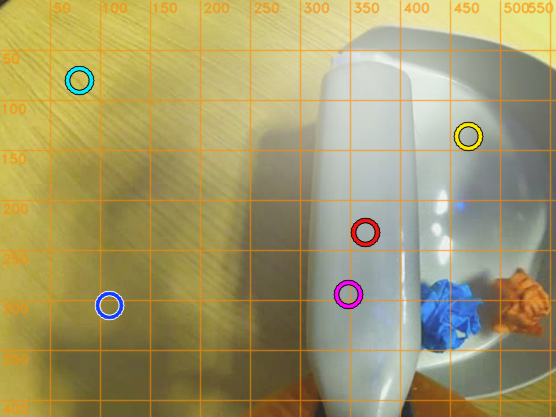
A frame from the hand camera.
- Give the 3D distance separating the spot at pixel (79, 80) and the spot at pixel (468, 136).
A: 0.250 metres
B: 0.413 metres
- A
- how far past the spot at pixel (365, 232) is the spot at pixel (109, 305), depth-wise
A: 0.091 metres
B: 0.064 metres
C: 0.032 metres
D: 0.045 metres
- B
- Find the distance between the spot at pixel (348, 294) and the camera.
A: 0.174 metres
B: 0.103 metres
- B
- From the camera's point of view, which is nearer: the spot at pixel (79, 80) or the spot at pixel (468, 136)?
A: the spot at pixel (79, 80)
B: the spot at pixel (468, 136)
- B
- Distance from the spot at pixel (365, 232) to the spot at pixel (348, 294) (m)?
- 0.023 metres
